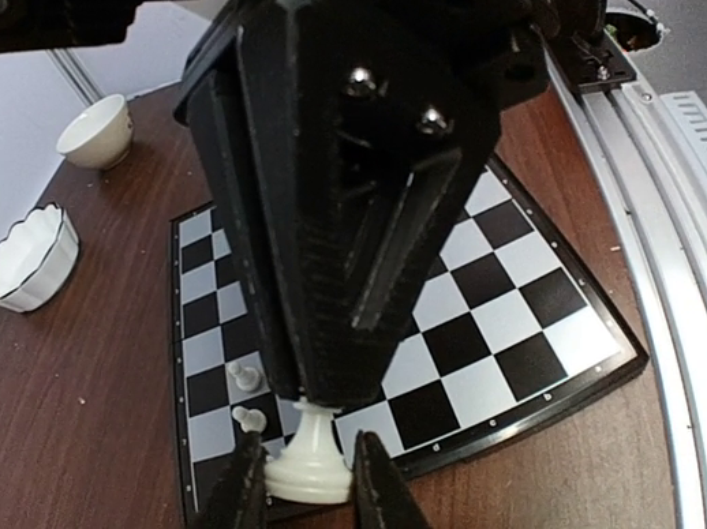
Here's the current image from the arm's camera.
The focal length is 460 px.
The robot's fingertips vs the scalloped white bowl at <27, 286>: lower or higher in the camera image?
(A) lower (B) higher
A
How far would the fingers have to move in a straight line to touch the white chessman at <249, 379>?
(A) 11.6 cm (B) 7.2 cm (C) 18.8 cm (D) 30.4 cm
C
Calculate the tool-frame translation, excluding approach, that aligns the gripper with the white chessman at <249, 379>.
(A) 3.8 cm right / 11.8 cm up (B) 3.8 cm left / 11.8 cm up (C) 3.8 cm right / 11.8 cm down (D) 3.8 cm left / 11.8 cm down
D
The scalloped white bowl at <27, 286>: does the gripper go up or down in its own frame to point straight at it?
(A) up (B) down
B
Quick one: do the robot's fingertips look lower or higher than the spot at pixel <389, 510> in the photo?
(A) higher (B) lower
A
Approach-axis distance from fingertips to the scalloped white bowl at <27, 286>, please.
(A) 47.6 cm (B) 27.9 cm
B
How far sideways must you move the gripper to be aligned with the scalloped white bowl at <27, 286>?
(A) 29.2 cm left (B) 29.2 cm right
A
